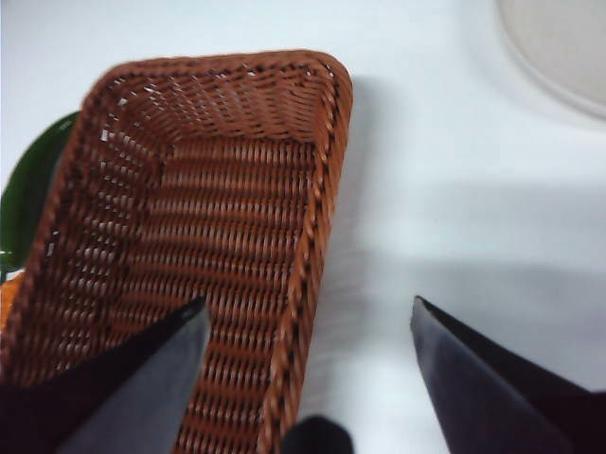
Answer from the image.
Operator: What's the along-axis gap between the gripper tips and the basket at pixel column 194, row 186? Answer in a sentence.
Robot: Along the tool axis, the basket at pixel column 194, row 186 sits beyond the tool tip by 20.3cm.
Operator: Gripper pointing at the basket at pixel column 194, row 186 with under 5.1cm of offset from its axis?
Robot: no
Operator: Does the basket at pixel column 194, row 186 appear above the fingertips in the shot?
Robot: Yes.
